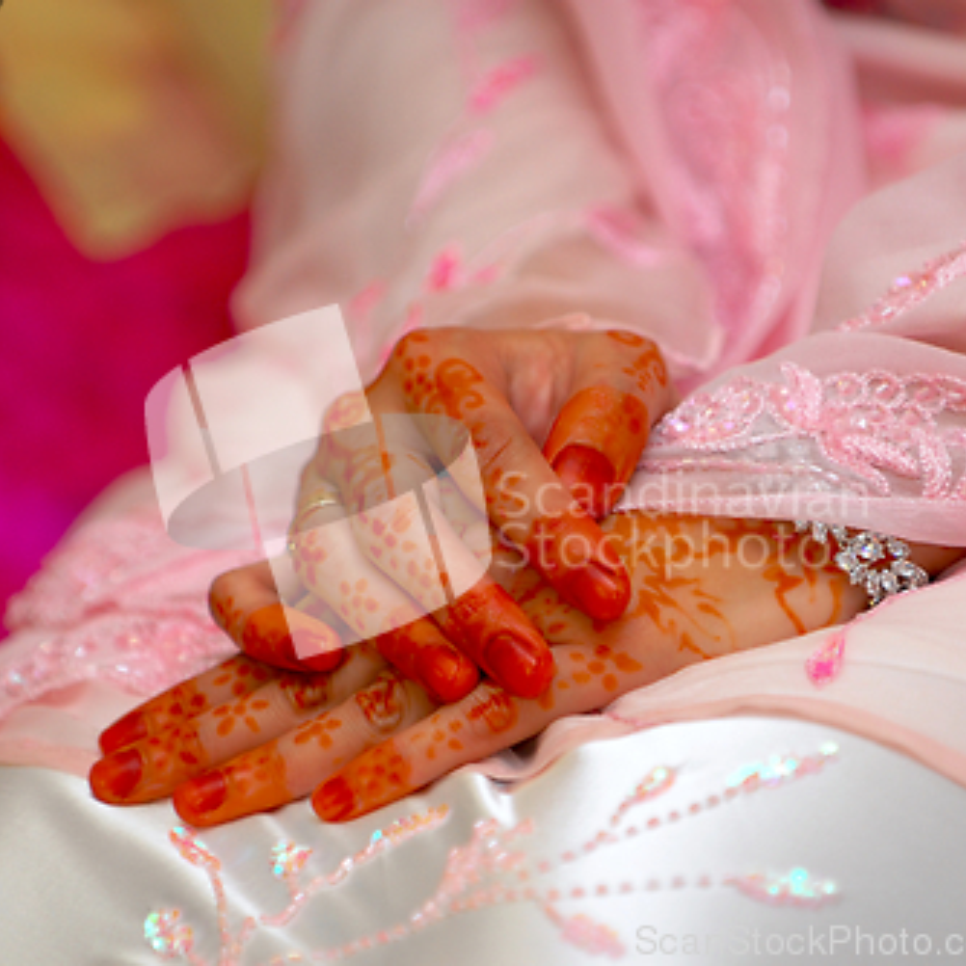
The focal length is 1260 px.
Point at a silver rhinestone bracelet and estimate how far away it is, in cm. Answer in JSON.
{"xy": [869, 559], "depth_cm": 28.4}
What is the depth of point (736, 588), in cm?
28.4
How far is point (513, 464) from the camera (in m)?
0.282
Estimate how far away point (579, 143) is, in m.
0.415
